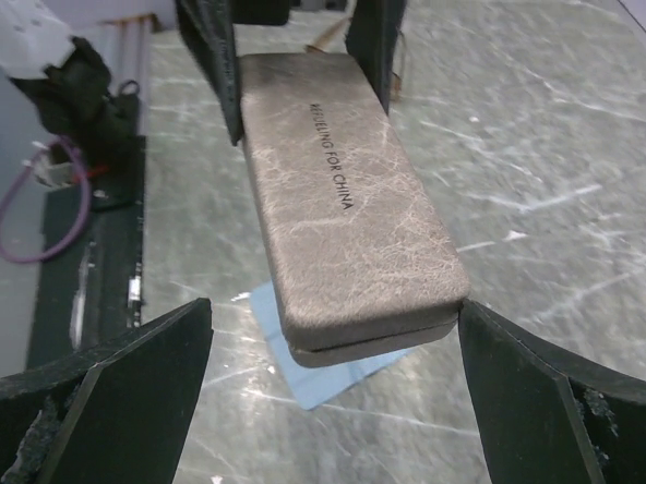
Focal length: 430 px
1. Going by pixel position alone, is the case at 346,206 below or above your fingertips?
above
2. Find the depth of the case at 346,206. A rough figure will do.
16 cm
